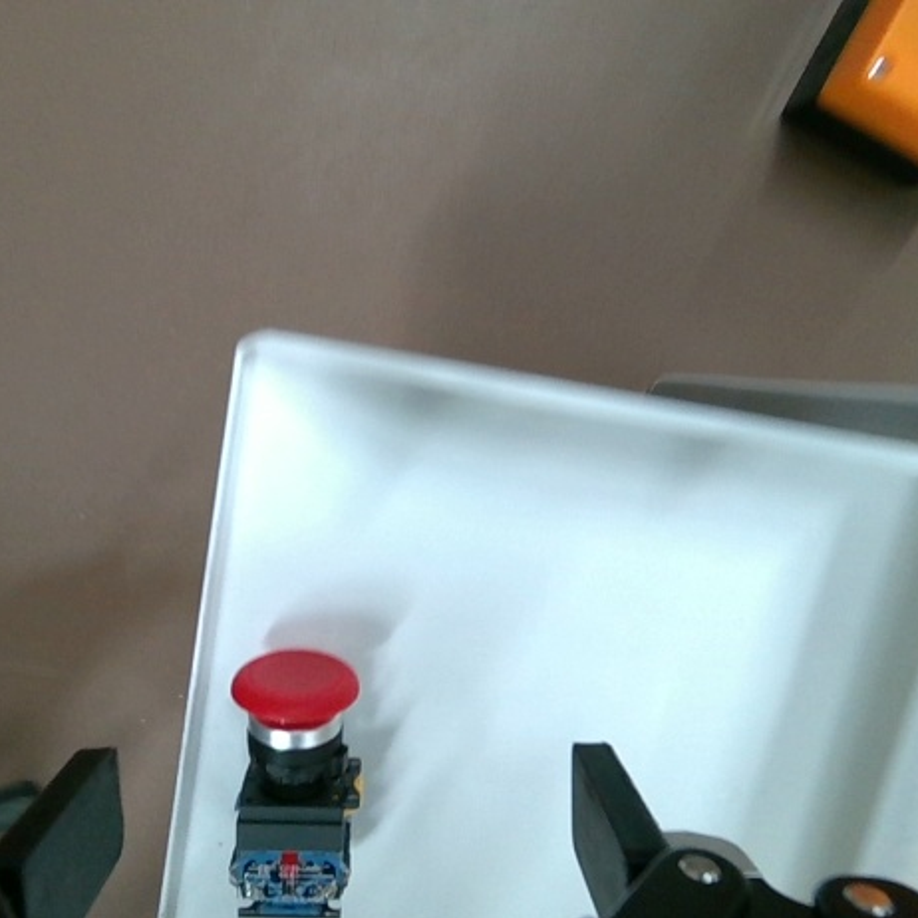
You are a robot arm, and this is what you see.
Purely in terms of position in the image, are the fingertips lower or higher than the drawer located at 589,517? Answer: lower
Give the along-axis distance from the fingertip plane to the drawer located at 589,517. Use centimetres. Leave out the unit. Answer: 9.1
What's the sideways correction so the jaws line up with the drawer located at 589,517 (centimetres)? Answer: 7.4 to the right
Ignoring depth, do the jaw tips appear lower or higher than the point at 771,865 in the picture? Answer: higher
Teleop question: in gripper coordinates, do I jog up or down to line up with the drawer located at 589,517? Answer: up
